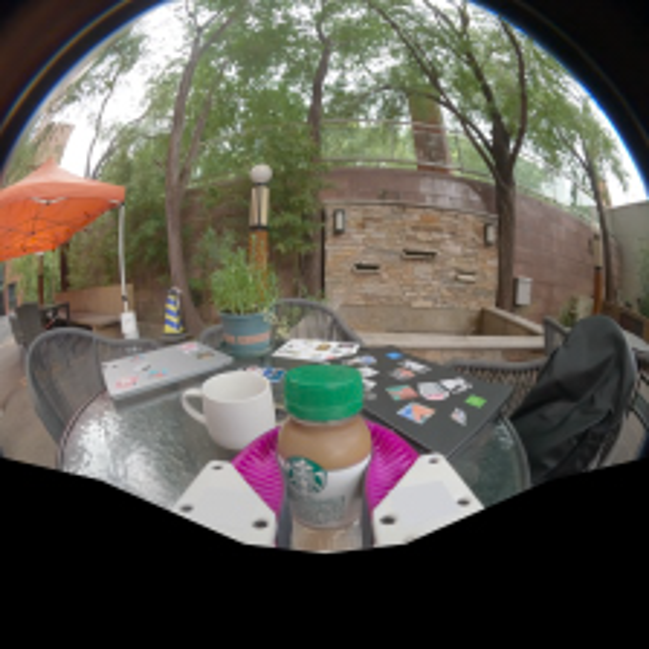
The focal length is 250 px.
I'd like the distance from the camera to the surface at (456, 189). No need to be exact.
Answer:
Approx. 299 centimeters.
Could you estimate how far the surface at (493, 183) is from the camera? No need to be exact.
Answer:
Approx. 284 centimeters.
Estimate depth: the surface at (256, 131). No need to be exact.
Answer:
Approx. 263 centimeters.
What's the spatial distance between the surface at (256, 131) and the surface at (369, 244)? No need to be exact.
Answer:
Approx. 228 centimeters.
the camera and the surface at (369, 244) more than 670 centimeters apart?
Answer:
No.
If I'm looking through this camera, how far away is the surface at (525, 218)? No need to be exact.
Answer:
Approx. 286 centimeters.
